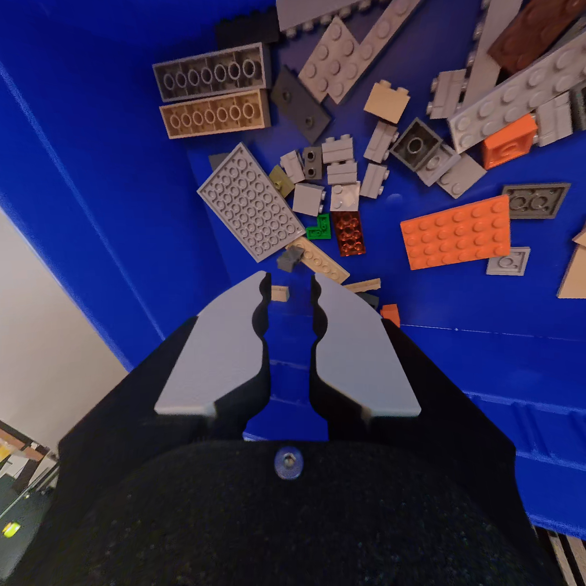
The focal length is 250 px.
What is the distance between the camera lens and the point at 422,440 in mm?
57

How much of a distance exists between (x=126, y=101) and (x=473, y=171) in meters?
0.179

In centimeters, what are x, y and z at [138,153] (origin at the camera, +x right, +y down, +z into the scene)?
(-8.6, -7.7, 13.7)

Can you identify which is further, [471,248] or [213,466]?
[471,248]

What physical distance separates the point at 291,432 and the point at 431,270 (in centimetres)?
13.0

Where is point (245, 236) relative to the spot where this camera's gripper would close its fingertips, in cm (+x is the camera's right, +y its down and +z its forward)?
(-3.3, -3.2, 3.4)

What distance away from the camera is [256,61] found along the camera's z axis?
0.383 feet

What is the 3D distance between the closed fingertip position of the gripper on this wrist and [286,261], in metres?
0.024

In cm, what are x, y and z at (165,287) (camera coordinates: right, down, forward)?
(-8.3, -0.4, 16.1)

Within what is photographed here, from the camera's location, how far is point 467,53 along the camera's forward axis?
0.334 ft

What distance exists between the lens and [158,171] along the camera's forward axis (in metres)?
0.148

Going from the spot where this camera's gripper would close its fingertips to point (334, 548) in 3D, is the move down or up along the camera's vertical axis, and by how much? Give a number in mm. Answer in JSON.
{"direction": "down", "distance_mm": 50}

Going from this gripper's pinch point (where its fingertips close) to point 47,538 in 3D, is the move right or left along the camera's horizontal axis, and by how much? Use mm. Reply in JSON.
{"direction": "left", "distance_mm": 41}

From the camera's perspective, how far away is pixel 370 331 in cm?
8.8

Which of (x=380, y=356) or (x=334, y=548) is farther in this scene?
(x=380, y=356)

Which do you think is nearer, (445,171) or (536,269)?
(445,171)

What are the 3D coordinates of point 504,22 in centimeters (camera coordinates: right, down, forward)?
(7.7, -9.8, 8.9)

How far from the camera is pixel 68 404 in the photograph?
1.579 feet

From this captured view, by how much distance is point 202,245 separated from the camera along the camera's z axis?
0.185 m

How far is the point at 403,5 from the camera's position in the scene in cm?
9.2

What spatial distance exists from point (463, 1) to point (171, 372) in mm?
170

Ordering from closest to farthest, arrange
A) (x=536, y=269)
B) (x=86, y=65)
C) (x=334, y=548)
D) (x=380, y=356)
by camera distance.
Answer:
(x=334, y=548) → (x=380, y=356) → (x=86, y=65) → (x=536, y=269)

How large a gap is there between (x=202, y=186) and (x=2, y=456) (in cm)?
265.0

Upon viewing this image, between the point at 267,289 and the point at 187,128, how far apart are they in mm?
110

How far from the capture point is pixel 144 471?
0.047m

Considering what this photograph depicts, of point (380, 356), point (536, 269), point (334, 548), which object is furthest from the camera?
point (536, 269)

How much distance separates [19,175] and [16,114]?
22 millimetres
